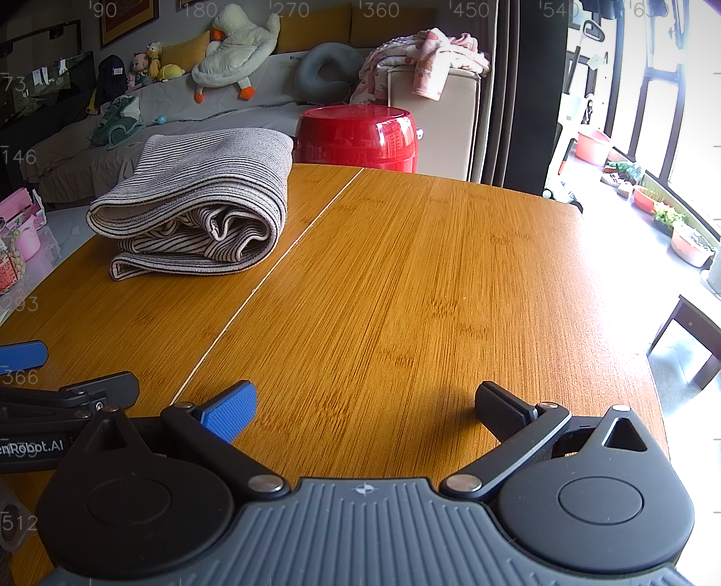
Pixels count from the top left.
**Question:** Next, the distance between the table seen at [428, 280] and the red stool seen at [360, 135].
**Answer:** 436 millimetres.

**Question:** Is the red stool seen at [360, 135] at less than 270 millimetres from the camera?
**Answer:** Nope.

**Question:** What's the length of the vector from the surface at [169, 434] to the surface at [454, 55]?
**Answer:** 935 millimetres.

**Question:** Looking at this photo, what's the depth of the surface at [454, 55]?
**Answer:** 662 millimetres.

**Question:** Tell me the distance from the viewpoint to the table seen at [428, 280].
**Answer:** 220 millimetres.

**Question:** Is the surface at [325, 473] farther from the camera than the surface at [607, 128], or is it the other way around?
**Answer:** The surface at [607, 128].

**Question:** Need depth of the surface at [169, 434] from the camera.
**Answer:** 76 millimetres.

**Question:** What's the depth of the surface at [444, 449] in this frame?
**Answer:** 133 millimetres.

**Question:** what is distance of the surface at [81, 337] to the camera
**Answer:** 176 millimetres.

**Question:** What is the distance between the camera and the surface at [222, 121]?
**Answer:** 1107 millimetres.

